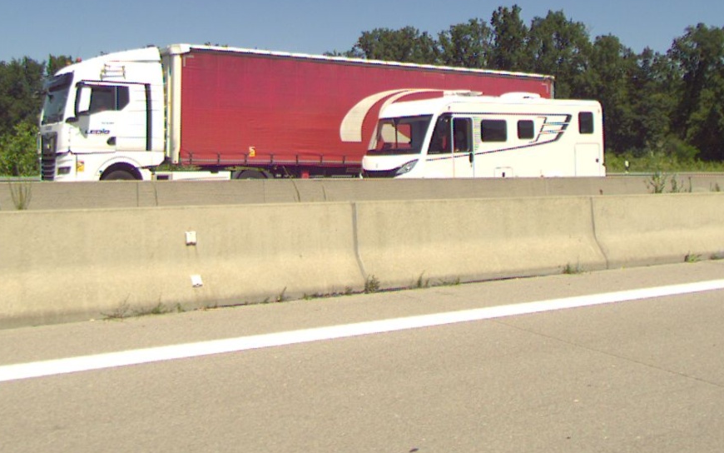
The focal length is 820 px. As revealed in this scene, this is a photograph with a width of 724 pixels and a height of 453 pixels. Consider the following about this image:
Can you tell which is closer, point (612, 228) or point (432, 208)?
point (432, 208)

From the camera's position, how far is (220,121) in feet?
68.7

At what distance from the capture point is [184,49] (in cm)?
2047

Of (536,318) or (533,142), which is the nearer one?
(536,318)

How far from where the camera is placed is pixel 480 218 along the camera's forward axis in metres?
9.13

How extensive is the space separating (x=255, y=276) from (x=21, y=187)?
111 inches

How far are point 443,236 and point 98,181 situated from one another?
3771mm

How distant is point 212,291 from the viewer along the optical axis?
23.0ft

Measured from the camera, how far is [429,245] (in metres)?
8.63

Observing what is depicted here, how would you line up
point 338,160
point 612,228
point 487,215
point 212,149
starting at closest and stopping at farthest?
point 487,215 → point 612,228 → point 212,149 → point 338,160

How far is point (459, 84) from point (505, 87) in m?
3.95

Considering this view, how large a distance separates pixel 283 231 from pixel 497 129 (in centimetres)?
1449

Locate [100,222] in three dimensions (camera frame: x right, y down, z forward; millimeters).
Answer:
(-2134, -21, 6536)

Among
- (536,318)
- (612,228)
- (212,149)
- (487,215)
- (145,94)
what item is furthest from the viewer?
(212,149)

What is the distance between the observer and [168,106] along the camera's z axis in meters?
20.0

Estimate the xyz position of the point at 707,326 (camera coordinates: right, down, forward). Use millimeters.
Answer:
(2701, 728, 6923)

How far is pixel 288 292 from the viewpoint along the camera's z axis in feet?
24.2

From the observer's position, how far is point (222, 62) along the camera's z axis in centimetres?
2108

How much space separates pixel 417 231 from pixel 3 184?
14.1 feet

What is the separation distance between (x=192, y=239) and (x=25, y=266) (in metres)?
1.45

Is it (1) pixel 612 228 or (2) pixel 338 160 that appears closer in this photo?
(1) pixel 612 228

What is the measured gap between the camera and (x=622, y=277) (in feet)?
29.7

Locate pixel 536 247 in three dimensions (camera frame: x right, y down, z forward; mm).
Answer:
(1924, 206, 9519)
